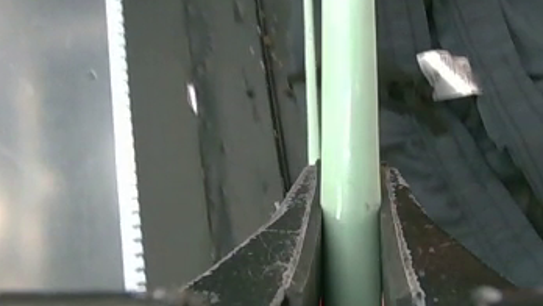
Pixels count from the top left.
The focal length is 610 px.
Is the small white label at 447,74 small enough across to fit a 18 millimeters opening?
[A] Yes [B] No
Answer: B
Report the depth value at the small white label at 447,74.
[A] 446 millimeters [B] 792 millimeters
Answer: A
